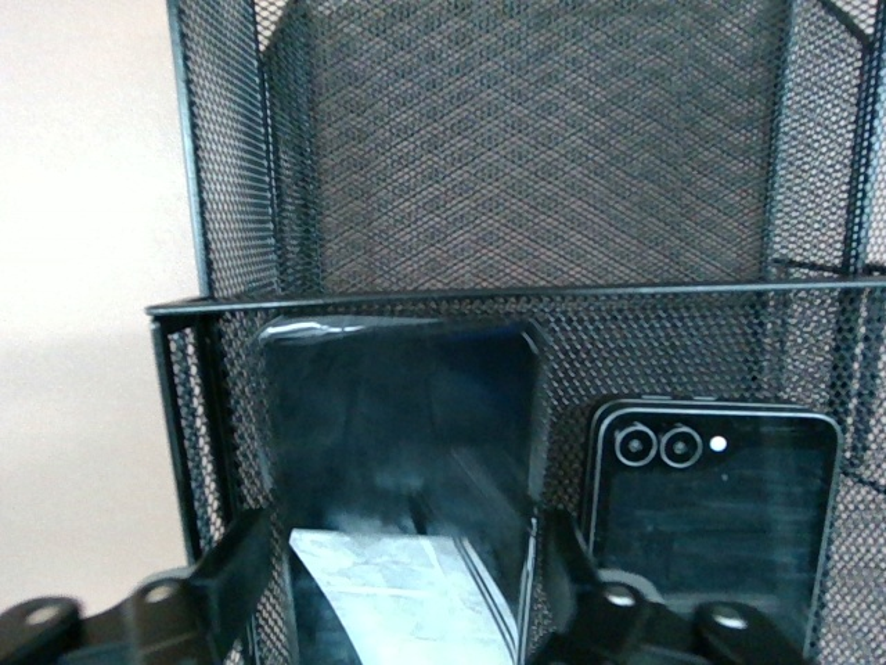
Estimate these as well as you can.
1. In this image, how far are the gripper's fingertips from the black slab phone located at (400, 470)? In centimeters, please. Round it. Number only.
2
